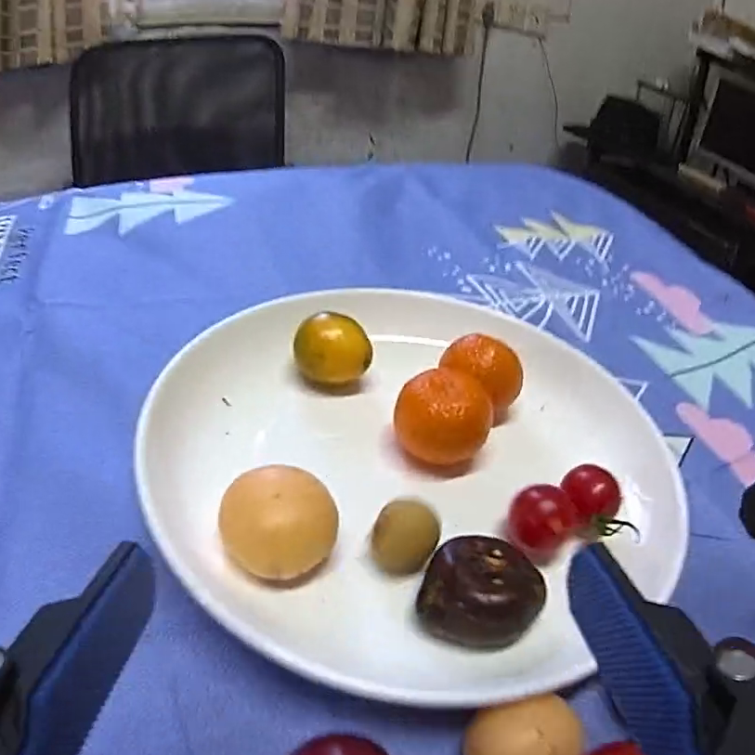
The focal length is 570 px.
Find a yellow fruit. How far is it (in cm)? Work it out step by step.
Position in the image: (331, 346)
Opposite edges: (292, 349), (371, 349)
Size in the image = 371 − 292 = 79 px
Real size ≈ 4.1 cm
Distance from the camera = focal length × real size / size in the image = 570 × 4.1 / 79 = 29.6 cm
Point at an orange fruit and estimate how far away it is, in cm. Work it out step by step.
Position in the image: (444, 409)
Opposite edges: (396, 401), (487, 433)
Size in the image = √((487 − 396)² + (433 − 401)²) = 96 px
Real size ≈ 4.5 cm
Distance from the camera = focal length × real size / size in the image = 570 × 4.5 / 96 = 26.7 cm
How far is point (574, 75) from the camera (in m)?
1.418
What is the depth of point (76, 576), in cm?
20.6
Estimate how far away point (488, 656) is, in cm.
19.3
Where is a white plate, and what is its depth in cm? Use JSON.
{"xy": [227, 409], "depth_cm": 28.5}
